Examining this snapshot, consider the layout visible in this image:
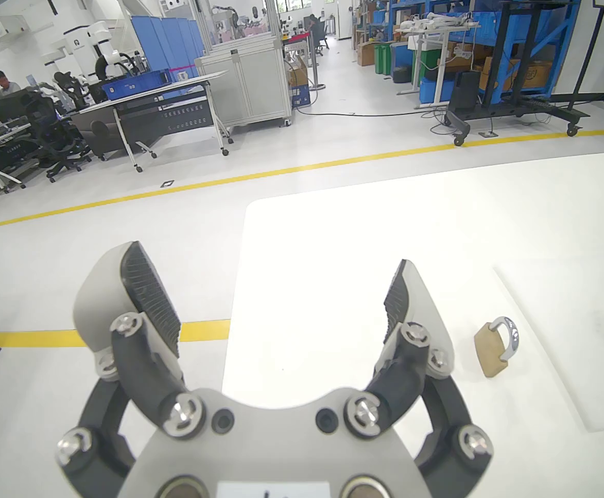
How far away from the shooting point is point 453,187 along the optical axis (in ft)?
1.550

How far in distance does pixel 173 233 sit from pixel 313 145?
155.6 cm

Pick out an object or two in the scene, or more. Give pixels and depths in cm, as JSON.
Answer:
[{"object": "padlock", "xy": [498, 347], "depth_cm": 23.8}]

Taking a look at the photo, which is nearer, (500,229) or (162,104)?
(500,229)

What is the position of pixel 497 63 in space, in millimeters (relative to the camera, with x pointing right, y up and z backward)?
(1551, 1468, -1911)

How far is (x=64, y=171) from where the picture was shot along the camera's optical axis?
3.038 meters

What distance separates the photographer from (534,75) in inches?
89.54

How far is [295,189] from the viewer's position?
74.38 inches

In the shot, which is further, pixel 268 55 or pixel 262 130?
pixel 262 130

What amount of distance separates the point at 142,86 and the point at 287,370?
9.697ft

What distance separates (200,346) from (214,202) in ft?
3.956

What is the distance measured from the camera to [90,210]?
2.122 m

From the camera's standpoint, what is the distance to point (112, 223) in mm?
1890

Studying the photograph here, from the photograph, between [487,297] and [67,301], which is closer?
[487,297]

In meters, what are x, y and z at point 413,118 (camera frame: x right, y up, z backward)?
(1.147, 1.351, -2.586)

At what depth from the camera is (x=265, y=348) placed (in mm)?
293

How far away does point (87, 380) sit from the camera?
968 mm

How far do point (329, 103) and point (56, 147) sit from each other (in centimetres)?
383.3
